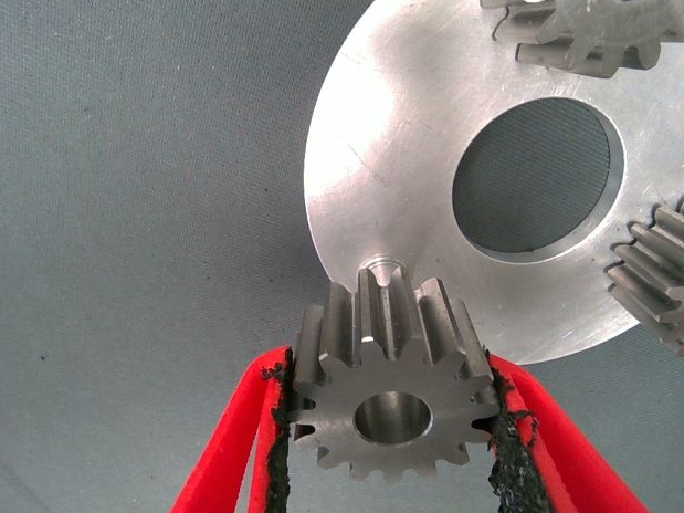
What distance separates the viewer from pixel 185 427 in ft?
0.600

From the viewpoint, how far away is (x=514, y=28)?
0.099 meters

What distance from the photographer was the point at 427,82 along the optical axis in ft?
0.380

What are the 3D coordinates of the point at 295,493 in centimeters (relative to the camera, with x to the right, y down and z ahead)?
(-2.3, 11.5, 20.6)

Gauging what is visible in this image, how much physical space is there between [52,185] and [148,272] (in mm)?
39

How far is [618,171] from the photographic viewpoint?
13.1 cm

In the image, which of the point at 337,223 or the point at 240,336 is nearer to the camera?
the point at 337,223

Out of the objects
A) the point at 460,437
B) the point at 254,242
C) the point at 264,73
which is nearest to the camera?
the point at 460,437

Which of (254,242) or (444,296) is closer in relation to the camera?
(444,296)

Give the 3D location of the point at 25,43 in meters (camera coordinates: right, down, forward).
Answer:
(-0.084, -0.057, 0.115)

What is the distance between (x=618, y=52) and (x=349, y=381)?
0.277 ft

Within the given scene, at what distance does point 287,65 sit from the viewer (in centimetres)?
11.8

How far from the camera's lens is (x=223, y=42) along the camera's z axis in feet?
0.379

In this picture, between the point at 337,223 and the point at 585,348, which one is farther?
the point at 585,348

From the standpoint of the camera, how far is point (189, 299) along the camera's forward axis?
0.500ft

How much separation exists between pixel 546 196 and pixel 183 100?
0.370 ft

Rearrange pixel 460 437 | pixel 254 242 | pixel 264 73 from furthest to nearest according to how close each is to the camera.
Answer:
pixel 254 242
pixel 264 73
pixel 460 437

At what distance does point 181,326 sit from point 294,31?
10.6 cm

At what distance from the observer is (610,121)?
122 millimetres

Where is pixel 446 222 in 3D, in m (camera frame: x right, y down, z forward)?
(0.033, -0.010, 0.134)

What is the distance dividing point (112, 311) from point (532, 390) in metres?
0.140

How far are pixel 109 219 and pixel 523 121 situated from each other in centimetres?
13.1

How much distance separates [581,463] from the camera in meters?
0.065
